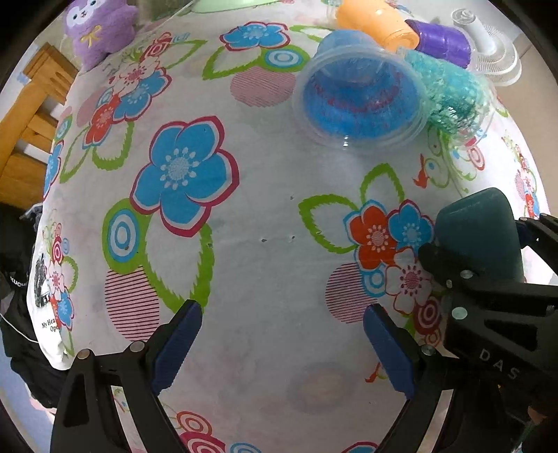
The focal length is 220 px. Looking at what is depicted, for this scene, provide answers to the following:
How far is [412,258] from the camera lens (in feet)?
0.42

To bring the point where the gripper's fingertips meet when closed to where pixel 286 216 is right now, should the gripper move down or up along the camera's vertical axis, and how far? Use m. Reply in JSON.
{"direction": "up", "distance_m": 0.051}

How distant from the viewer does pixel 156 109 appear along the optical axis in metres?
0.14

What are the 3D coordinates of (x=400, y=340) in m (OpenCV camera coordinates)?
(0.051, 0.042, 0.075)

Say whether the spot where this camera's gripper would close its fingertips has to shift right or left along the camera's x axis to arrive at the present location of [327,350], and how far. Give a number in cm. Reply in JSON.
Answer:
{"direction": "right", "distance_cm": 3.0}

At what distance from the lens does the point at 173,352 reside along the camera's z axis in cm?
7.6

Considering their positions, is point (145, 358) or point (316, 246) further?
point (316, 246)

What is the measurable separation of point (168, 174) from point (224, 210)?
5.5 cm

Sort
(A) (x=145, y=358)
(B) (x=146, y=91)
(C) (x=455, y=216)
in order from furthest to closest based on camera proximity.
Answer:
(B) (x=146, y=91), (C) (x=455, y=216), (A) (x=145, y=358)

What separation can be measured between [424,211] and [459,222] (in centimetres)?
4.6

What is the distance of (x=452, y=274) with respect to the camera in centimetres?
8.8

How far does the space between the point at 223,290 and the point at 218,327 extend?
25 millimetres

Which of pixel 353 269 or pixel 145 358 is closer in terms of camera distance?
pixel 145 358

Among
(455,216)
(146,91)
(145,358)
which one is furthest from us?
(146,91)

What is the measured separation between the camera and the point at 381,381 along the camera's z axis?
11.9 cm

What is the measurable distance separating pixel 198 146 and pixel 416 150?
0.17m

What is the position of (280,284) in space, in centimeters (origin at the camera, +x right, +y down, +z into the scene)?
(0.0, 2.5, 12.7)

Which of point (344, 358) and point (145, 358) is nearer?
point (145, 358)

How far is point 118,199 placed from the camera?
135 mm

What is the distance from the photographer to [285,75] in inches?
5.59

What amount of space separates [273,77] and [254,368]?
22.4 cm

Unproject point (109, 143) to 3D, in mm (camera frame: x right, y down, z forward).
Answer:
(-167, -97, 141)

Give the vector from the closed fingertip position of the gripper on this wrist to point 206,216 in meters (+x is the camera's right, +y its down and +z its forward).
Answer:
(-0.048, -0.052, 0.001)

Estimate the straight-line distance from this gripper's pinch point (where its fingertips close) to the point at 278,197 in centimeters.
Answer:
6.3

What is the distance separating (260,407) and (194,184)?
0.538ft

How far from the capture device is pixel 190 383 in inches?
4.76

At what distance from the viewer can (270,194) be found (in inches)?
5.21
